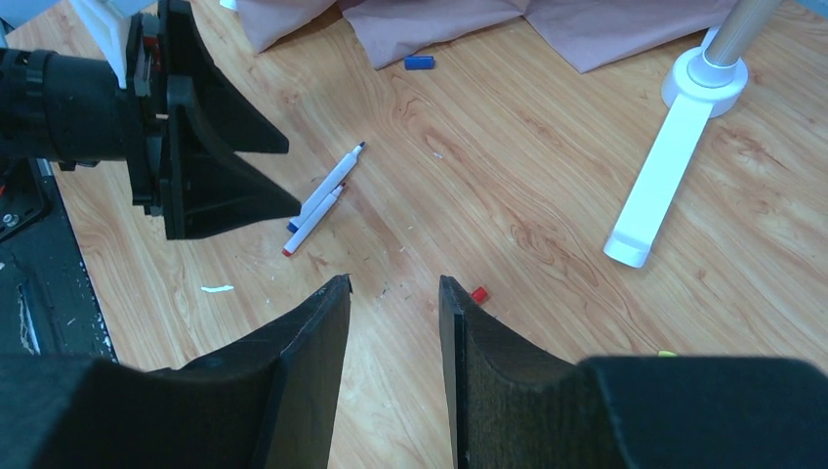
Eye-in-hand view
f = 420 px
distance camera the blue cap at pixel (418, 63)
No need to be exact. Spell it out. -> forty-three centimetres
